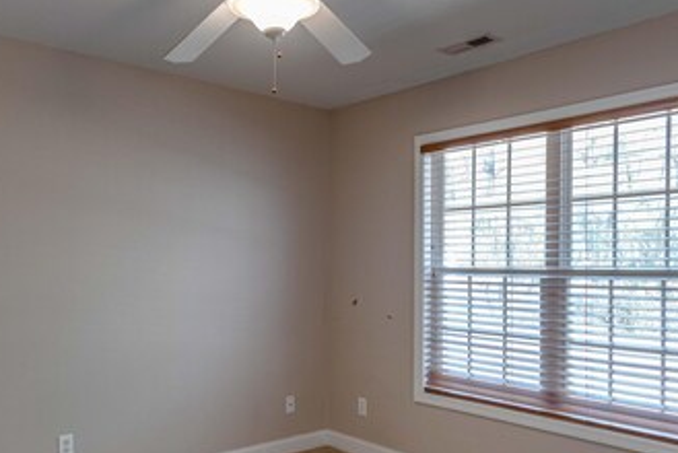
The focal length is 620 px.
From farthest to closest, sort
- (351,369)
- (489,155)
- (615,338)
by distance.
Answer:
1. (351,369)
2. (489,155)
3. (615,338)

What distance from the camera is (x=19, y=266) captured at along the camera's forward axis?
3.05 m

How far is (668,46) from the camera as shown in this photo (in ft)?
9.55

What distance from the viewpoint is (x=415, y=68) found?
11.9 ft

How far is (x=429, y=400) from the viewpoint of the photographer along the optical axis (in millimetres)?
3771

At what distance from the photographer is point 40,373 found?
3.08 m

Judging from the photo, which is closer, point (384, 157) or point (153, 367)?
point (153, 367)

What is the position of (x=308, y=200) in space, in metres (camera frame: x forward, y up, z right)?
(4.41, 0.17, -0.23)

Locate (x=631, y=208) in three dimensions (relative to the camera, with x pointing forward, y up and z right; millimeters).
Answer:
(3016, 71, 1356)

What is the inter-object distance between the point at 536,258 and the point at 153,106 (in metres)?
2.31

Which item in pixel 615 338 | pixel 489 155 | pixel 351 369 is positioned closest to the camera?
pixel 615 338

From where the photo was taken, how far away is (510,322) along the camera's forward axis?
3.48 meters

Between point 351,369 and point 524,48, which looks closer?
point 524,48

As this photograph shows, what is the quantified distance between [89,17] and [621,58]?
2454mm

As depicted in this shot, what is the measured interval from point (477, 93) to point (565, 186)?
2.50ft

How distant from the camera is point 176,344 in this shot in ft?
11.9

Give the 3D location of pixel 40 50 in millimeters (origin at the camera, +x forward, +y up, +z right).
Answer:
(3186, 900, -1544)

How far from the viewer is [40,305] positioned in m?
3.10

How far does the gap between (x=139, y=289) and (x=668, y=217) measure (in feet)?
8.90

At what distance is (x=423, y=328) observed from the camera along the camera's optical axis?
386 centimetres

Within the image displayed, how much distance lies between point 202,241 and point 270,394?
3.77 feet

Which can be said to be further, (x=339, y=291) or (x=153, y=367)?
(x=339, y=291)

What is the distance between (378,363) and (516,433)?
3.51ft
